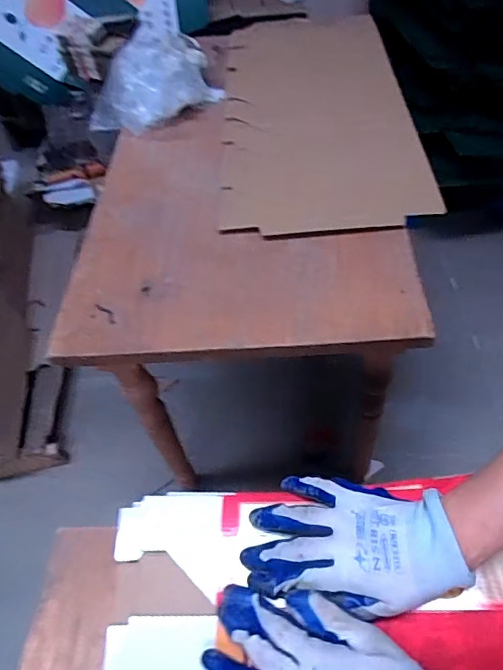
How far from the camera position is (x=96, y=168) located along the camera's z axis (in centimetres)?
209.5

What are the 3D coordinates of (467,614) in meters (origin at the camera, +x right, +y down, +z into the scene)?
(0.176, 0.228, 0.354)

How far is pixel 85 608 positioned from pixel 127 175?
33.90 inches

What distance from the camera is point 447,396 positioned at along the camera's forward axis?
4.892 ft

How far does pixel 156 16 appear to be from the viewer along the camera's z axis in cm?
209.3

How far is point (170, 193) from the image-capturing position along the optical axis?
1.02 metres

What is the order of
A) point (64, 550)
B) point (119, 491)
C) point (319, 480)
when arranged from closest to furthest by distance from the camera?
1. point (319, 480)
2. point (64, 550)
3. point (119, 491)

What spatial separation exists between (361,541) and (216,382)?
1.14 metres

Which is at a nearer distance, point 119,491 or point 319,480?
point 319,480

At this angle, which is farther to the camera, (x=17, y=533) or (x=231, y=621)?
(x=17, y=533)

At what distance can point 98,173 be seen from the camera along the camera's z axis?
82.95 inches

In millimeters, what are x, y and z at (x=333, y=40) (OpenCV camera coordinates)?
(246, -840, 1480)

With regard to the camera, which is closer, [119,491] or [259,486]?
[259,486]

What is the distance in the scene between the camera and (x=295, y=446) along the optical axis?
142.4cm

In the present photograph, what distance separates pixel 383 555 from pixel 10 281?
1652 mm

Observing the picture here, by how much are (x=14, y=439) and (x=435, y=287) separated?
59.07 inches

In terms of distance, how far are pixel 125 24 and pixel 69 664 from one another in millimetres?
2030

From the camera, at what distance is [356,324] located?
0.73m

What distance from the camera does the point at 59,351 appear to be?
0.75 meters

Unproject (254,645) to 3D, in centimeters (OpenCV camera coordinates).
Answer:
(0.3, 23.5, 33.7)

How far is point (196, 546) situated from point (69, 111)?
2.06 m

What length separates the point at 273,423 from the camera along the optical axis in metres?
1.45

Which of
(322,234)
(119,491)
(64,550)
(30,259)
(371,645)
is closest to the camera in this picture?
(371,645)
